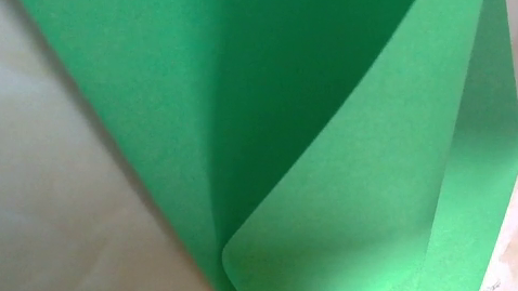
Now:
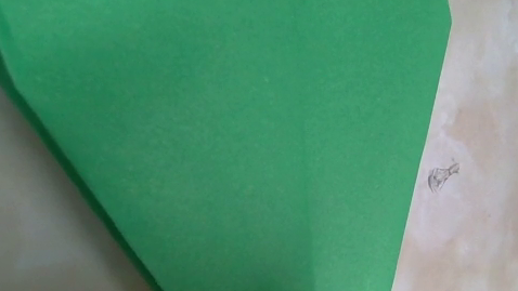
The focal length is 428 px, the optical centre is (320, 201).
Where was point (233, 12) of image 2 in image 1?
[392, 229]
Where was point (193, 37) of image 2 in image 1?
[366, 257]
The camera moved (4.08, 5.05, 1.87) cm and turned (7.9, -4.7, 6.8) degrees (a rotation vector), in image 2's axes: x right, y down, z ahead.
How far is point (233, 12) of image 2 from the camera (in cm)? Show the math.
In image 1: (392, 229)
Lens distortion: small
Corrected for the turn = (392, 229) rotated by (-7.9, 4.7, -6.8) degrees = (437, 279)
Shift in y = 279 − 12 = 267 px
Pixels from centre = 279 − 201 = 78 px
Depth = (focal length × move down − pixels from centre × move ahead) ÷ shift = (428 × 5.05 − 78 × 1.87) ÷ 267 = (2161.4 − 145.86) ÷ 267 = 2015.54 ÷ 267 = 7.5 cm
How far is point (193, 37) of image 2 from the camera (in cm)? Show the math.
In image 1: (366, 257)
Lens distortion: small
Corrected for the turn = (366, 257) rotated by (-7.9, 4.7, -6.8) degrees = (414, 311)
Shift in y = 311 − 37 = 274 px
Pixels from centre = 311 − 201 = 110 px
Depth = (focal length × move down − pixels from centre × move ahead) ÷ shift = (428 × 5.05 − 110 × 1.87) ÷ 274 = (2161.4 − 205.7) ÷ 274 = 1955.7 ÷ 274 = 7.1 cm
